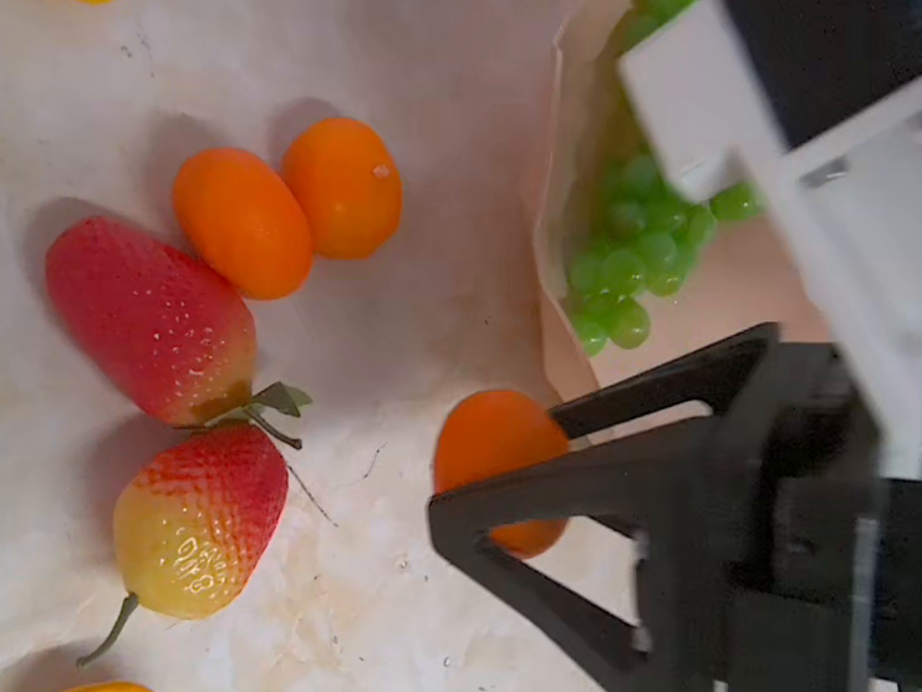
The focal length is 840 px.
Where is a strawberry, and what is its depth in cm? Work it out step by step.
Pixel: (199, 507)
Edge pixels: (113, 531), (255, 564)
Span in pixels = sqrt((255 - 113)^2 + (564 - 531)^2) = 146 px
Physical span: about 3.7 cm
Depth = focal length * physical span / span in pixels = 840 * 3.7 / 146 = 21.3 cm
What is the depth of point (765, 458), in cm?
15.5
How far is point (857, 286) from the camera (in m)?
0.15
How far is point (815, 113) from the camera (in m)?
0.14
